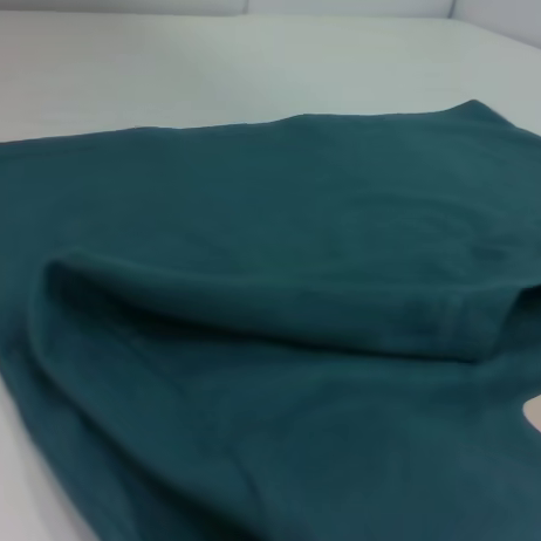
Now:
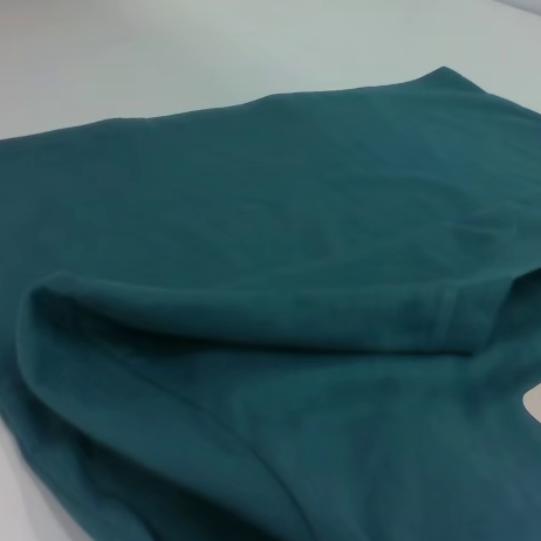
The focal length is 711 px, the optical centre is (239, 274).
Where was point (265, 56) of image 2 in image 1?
[297, 81]
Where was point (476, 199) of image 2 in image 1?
[494, 222]
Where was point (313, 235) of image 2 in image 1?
[328, 244]
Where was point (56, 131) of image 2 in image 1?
[88, 135]
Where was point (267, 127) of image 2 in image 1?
[293, 143]
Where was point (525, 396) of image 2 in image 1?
[525, 405]
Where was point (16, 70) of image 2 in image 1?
[56, 79]
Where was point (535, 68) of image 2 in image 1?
out of view
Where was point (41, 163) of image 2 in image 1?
[71, 162]
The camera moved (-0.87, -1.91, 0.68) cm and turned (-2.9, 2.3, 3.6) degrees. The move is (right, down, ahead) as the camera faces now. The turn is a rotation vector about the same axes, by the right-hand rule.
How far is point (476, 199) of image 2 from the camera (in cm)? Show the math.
Same point in image 1: (494, 222)
Lens distortion: small
Corrected for the turn = (494, 222) rotated by (2.9, -2.3, -3.6) degrees = (459, 172)
Disparity in y = 172 − 199 = -27 px
Pixels from centre = 172 − 274 = -102 px
Depth = (focal length × move down − pixels from centre × move ahead) ÷ disparity = (711 × (-1.91) − (-102) × 0.68) ÷ (-27) = (-1358.01 − (-69.36)) ÷ (-27) = -1288.65 ÷ (-27) = 47.7 cm
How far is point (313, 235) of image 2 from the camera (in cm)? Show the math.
Same point in image 1: (328, 244)
Lens distortion: small
Corrected for the turn = (328, 244) rotated by (2.9, -2.3, -3.6) degrees = (296, 203)
Disparity in y = 203 − 235 = -32 px
Pixels from centre = 203 − 274 = -71 px
Depth = (focal length × move down − pixels from centre × move ahead) ÷ disparity = (711 × (-1.91) − (-71) × 0.68) ÷ (-32) = (-1358.01 − (-48.28)) ÷ (-32) = -1309.73 ÷ (-32) = 40.9 cm
